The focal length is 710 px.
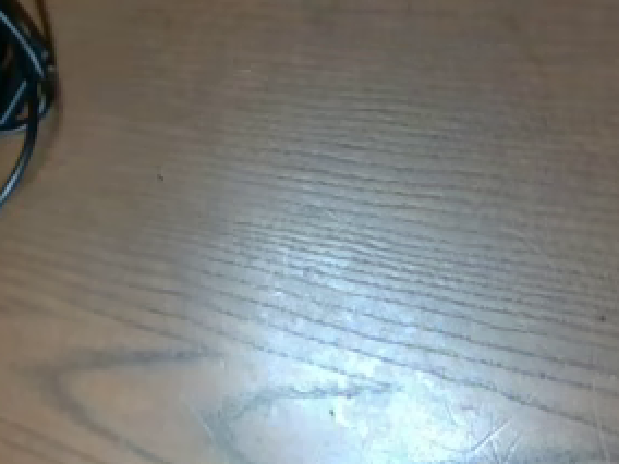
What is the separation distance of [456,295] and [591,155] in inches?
2.82

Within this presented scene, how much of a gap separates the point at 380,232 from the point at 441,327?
47 millimetres

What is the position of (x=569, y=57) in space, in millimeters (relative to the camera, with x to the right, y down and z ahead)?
(89, -59, 255)

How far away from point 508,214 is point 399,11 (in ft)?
0.279

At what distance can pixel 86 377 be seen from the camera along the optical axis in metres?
0.353

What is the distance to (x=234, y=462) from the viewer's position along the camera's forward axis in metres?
0.341

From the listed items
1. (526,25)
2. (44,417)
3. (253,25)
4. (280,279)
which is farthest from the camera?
(44,417)

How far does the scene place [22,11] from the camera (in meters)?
0.309

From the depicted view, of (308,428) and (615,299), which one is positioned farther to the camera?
(308,428)

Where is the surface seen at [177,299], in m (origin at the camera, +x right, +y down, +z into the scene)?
(-0.062, 0.032, 0.325)

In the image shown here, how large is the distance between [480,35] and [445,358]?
12.7 cm

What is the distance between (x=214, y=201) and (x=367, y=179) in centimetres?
6.7

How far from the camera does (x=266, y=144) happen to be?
294 millimetres

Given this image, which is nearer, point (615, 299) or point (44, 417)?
point (615, 299)

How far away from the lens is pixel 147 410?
348 mm

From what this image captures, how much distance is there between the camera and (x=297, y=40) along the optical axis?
0.279 meters

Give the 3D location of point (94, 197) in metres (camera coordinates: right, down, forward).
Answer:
(-0.099, -0.016, 0.323)

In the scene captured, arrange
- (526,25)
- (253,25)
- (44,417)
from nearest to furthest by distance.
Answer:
1. (526,25)
2. (253,25)
3. (44,417)

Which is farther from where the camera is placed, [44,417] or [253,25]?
[44,417]

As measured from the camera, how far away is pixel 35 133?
12.26 inches

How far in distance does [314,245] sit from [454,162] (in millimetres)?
66

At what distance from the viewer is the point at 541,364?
0.285 m

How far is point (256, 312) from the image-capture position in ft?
1.034
